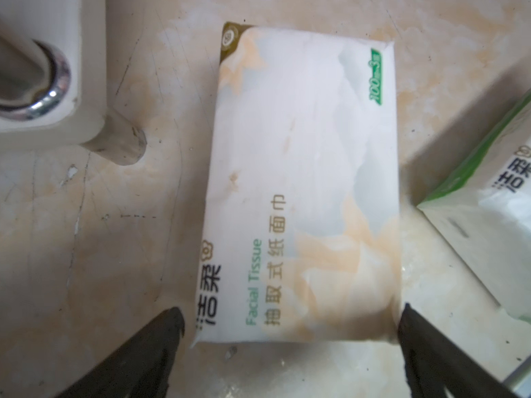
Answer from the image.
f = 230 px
Query: I need the width of the white tissue pack at (299, 277). (Unit: meters) Digits only.
Result: 0.082
Query: Let me know the length of the white tissue pack at (299, 277). (Unit: meters) Digits only.
Result: 0.127
